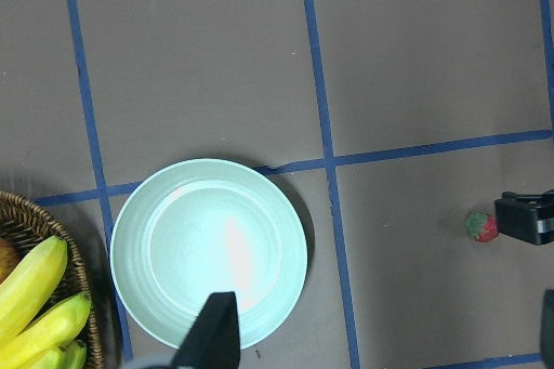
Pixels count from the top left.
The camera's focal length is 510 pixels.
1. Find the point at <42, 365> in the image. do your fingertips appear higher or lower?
The fingertips are higher in the image.
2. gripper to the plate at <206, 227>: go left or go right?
Looks like left.
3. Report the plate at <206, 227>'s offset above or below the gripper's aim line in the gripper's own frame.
Go 8.4 cm down.
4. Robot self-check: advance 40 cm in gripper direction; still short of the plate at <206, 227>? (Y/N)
N
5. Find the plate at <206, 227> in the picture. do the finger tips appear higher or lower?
The finger tips are lower in the picture.
